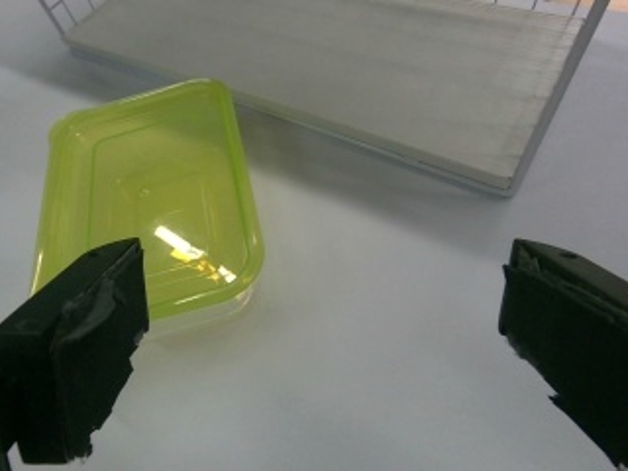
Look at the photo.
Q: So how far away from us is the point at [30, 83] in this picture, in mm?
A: 360 mm
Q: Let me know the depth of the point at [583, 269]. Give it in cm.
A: 8 cm
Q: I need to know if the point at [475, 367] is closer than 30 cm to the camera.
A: yep
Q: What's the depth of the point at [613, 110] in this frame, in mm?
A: 273 mm
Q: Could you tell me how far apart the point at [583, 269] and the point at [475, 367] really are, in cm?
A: 14 cm
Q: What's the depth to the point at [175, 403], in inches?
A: 8 in
